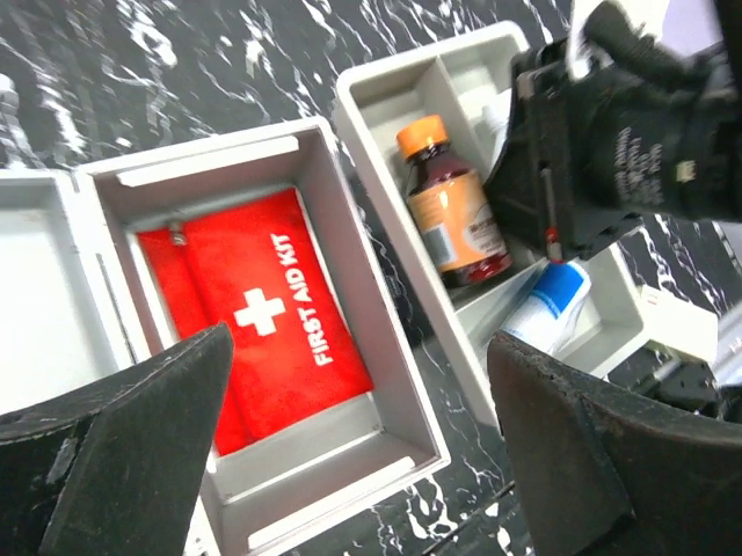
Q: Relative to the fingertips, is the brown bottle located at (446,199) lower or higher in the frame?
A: Higher.
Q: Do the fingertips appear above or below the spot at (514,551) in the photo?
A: Above.
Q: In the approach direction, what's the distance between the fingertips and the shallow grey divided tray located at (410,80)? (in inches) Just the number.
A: 8.3
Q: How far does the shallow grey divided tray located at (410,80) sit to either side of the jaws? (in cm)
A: 3.2 to the right
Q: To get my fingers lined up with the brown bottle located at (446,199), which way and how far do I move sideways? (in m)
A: 0.049 to the right
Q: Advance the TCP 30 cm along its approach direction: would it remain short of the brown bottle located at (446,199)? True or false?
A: False.
